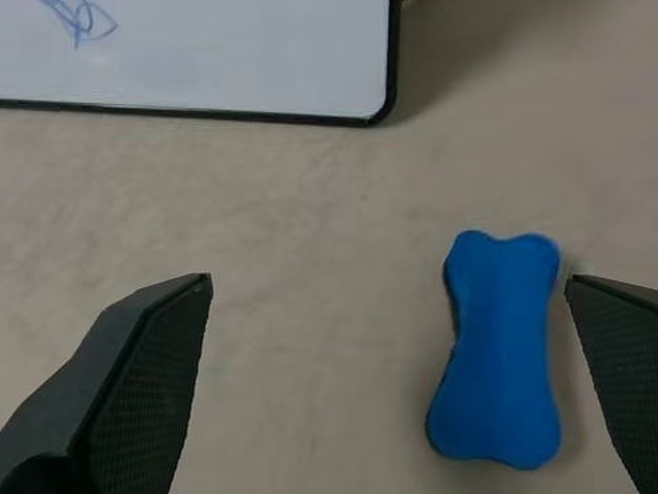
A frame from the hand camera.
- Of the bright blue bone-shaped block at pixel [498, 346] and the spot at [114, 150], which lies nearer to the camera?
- That would be the bright blue bone-shaped block at pixel [498, 346].
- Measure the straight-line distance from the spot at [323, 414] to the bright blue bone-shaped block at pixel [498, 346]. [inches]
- Best guess: 2.3 inches.
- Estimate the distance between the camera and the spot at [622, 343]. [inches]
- Roughly 3.3 inches from the viewpoint.
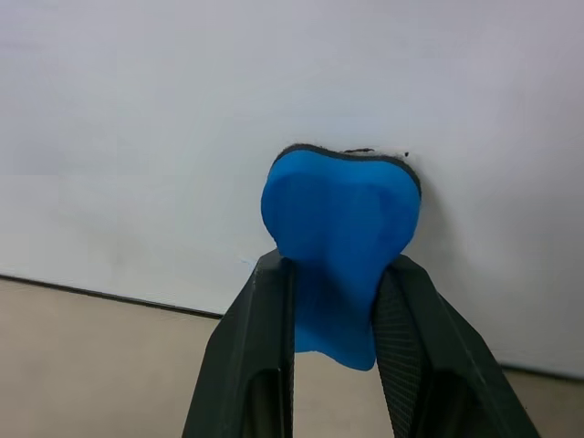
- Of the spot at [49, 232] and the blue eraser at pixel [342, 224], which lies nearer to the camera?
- That would be the blue eraser at pixel [342, 224].
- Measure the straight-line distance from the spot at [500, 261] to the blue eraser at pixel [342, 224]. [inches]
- Best guess: 2.3 inches.
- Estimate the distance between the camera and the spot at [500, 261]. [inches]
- Roughly 4.1 inches from the viewpoint.
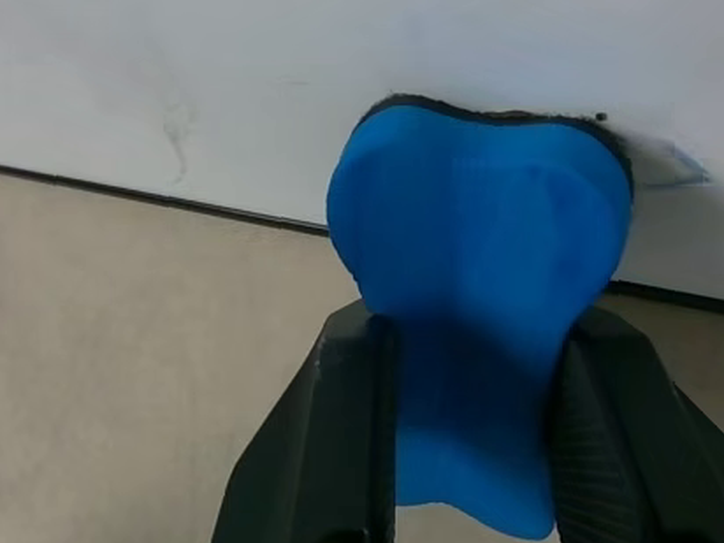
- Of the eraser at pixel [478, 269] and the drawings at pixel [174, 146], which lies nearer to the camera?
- That would be the eraser.
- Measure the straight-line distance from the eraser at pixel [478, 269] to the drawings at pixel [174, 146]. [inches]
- Best guess: 2.6 inches.
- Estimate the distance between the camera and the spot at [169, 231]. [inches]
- Roughly 6.1 inches from the viewpoint.
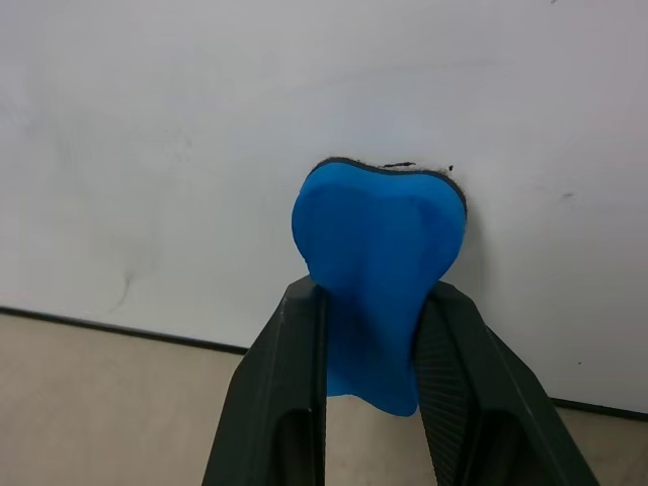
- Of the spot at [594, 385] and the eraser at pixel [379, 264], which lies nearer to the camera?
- That would be the eraser at pixel [379, 264].
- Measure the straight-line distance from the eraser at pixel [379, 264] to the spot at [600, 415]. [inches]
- Best guess: 4.0 inches.
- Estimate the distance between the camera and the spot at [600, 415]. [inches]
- Roughly 4.9 inches from the viewpoint.
